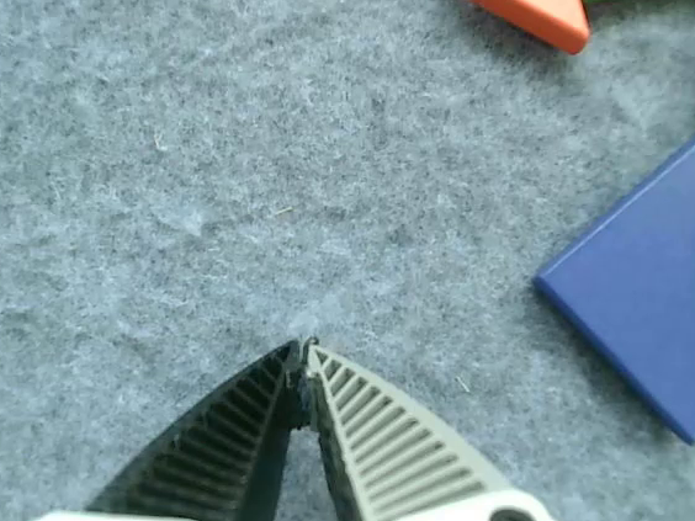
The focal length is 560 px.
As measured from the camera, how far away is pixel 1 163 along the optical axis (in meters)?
0.144

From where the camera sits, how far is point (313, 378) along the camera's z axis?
4.51 inches

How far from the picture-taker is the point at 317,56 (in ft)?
0.453

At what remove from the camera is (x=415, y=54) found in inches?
5.34

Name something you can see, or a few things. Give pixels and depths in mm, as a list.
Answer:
- blue triangle [651,292]: 118 mm

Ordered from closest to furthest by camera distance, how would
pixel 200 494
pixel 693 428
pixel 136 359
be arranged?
pixel 200 494 → pixel 693 428 → pixel 136 359

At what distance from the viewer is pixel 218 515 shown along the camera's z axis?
0.081 metres

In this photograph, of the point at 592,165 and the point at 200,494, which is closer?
the point at 200,494

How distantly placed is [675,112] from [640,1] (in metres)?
0.027

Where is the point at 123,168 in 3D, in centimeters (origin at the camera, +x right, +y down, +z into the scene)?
(-5.6, -2.3, 14.1)

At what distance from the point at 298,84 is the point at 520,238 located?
0.065 metres

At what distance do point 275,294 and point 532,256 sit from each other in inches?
2.41

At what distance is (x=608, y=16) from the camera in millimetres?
132

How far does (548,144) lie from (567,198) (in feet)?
0.044

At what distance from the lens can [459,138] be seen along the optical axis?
13.3cm

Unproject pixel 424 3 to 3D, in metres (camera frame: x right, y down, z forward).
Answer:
(0.018, -0.062, 0.136)

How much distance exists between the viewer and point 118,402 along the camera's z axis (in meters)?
0.136
